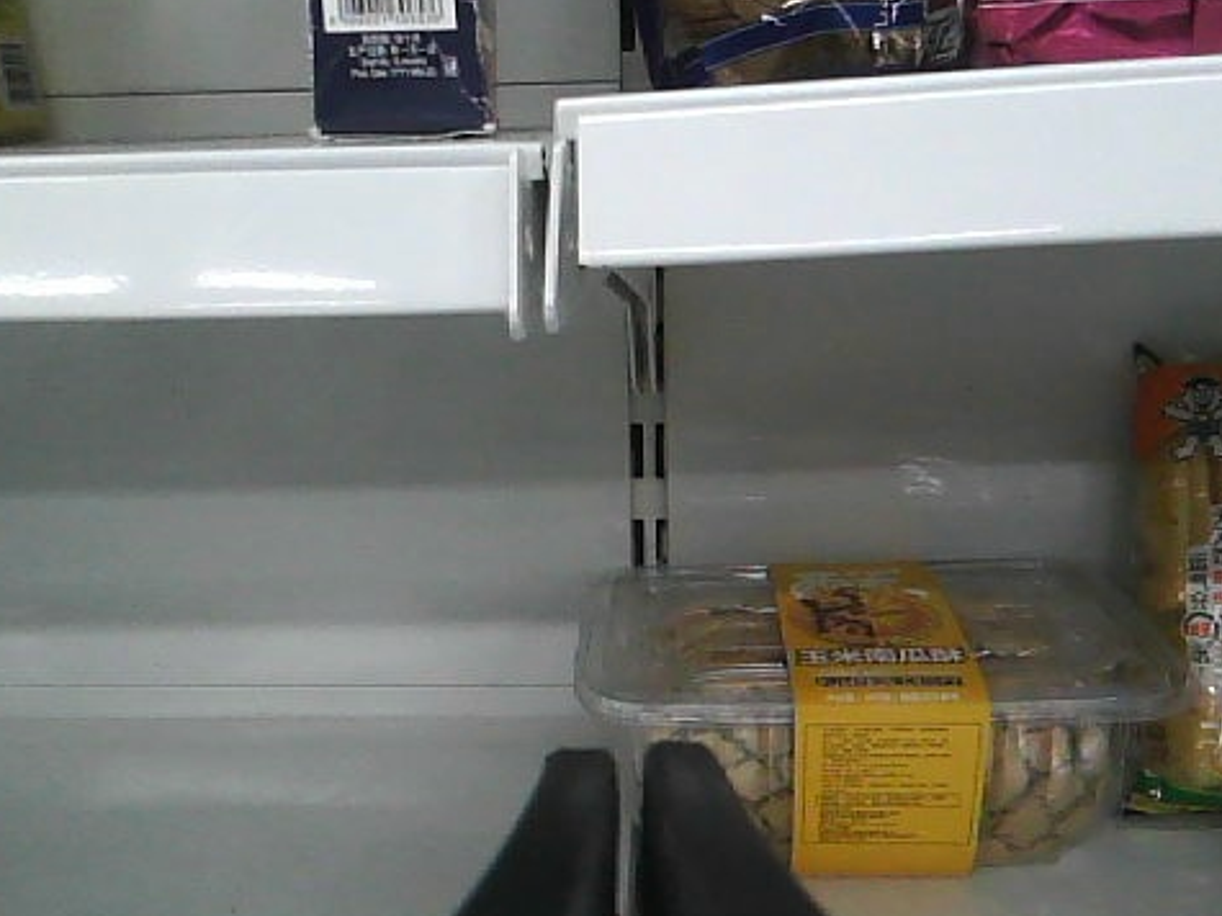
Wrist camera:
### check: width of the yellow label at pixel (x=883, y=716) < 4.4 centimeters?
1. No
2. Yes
1

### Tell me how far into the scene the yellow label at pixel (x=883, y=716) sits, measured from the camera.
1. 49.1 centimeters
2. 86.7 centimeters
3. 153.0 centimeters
1

